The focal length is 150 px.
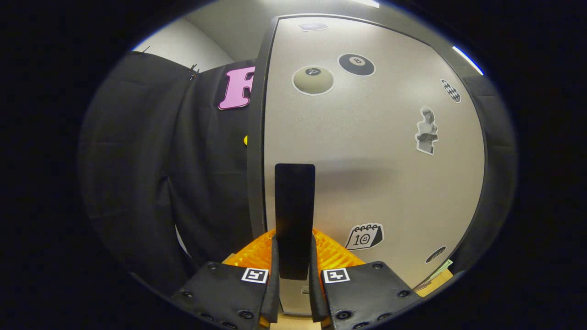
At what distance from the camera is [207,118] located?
24.20 inches

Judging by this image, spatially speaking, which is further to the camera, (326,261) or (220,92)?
(220,92)

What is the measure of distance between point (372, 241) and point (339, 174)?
0.326ft

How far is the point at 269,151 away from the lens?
0.455 feet

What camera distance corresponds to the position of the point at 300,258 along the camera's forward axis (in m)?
0.105

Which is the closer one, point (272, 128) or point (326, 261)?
point (326, 261)

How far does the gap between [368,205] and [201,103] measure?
888 millimetres

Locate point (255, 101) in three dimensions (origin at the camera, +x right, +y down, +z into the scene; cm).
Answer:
(-4.2, -8.0, 13.7)

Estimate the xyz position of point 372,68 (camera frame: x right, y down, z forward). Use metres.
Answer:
(0.090, -0.131, 0.113)

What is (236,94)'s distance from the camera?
1.955ft

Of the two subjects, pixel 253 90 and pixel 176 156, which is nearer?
pixel 253 90

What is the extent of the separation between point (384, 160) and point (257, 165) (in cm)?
12.6

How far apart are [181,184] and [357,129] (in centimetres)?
81.1

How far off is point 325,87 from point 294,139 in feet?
0.234

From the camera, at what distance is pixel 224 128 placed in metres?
0.609

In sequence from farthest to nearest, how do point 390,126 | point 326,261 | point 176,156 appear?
1. point 176,156
2. point 390,126
3. point 326,261

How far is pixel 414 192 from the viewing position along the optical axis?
118 mm

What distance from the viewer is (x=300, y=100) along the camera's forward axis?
0.130 metres

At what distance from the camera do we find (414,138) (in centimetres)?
11.3

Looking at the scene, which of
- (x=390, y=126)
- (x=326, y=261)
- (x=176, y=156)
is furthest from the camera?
(x=176, y=156)

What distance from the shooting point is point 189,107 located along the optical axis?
59.9 cm

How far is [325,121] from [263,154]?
2.78 inches

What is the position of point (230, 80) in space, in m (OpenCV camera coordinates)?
(-0.348, -0.543, 0.601)
